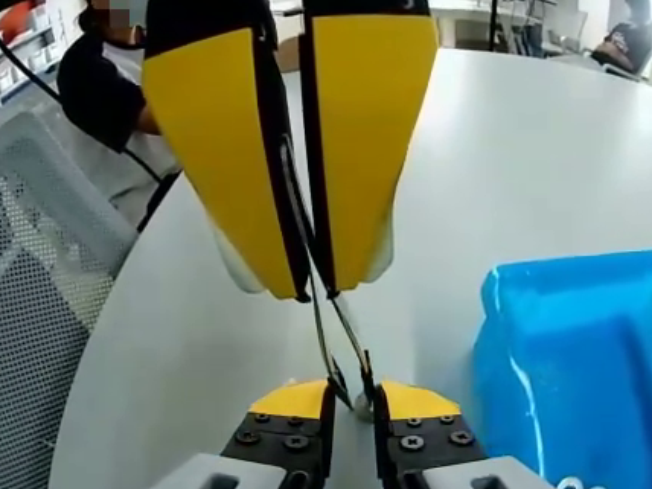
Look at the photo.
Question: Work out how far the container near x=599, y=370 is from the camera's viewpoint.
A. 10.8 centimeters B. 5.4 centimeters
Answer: A.

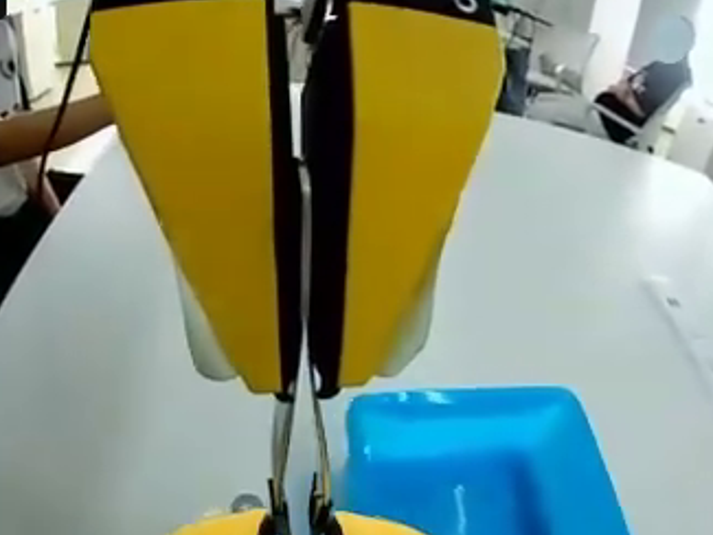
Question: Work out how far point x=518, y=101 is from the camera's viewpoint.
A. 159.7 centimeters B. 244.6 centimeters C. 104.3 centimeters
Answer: B.

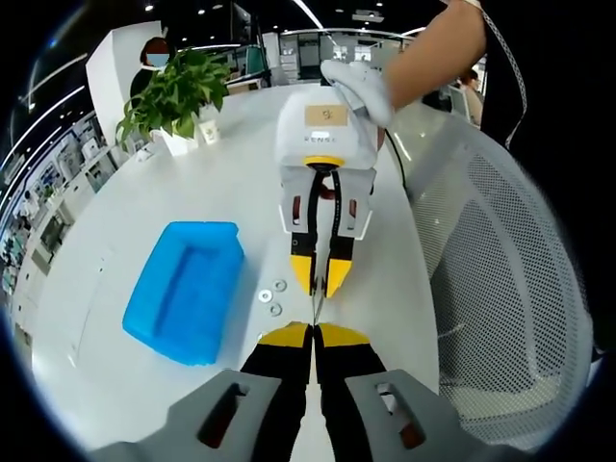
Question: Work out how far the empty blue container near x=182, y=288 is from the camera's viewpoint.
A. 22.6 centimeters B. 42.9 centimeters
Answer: A.

